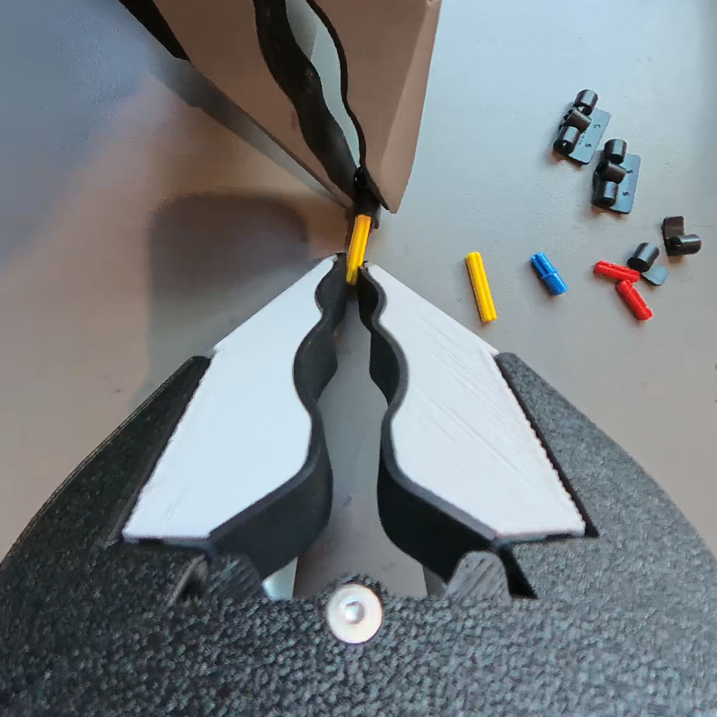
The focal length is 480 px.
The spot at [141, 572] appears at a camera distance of 62 mm.
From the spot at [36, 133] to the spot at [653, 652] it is 186 mm.
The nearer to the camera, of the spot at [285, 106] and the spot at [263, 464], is the spot at [263, 464].
